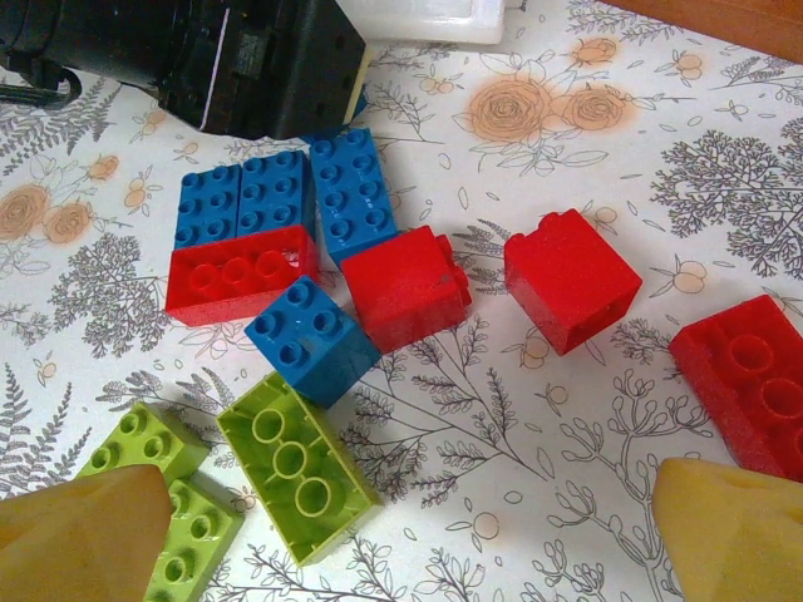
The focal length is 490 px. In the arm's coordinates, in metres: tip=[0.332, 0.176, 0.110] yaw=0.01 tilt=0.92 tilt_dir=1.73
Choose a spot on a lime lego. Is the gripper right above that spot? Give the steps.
Lime lego: pixel (299, 467)
Going straight down, the gripper lands at: (463, 514)
Gap right in the image ≈ -0.059 m
Gap up in the image ≈ 0.018 m
Image right, in the arm's axes = (cos(yaw), sin(yaw)) = (cos(0.01), sin(0.01)) = (1.000, 0.010)
Image up, in the arm's axes = (-sin(yaw), cos(yaw)) = (-0.010, 1.000)
Move = gap right × image right + gap up × image up = -0.059 × (1.000, 0.010) + 0.018 × (-0.010, 1.000) = (-0.059, 0.017) m
Goal = tip + move = (0.332, 0.176) + (-0.059, 0.017) = (0.273, 0.193) m
Length of the move = √((-0.059)² + 0.017²) = 0.061 m
Lined up (within 0.02 m)? 0.061 ≥ 0.02, so no
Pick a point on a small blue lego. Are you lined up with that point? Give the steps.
Small blue lego: pixel (310, 340)
Going straight down, the gripper lands at: (463, 514)
Gap right in the image ≈ -0.046 m
Gap up in the image ≈ 0.056 m
Image right, in the arm's axes = (cos(yaw), sin(yaw)) = (cos(0.01), sin(0.01)) = (1.000, 0.010)
Image up, in the arm's axes = (-sin(yaw), cos(yaw)) = (-0.010, 1.000)
Move = gap right × image right + gap up × image up = -0.046 × (1.000, 0.010) + 0.056 × (-0.010, 1.000) = (-0.047, 0.056) m
Goal = tip + move = (0.332, 0.176) + (-0.047, 0.056) = (0.285, 0.232) m
Length of the move = √((-0.047)² + 0.056²) = 0.073 m
Lined up (within 0.02 m)? 0.073 ≥ 0.02, so no
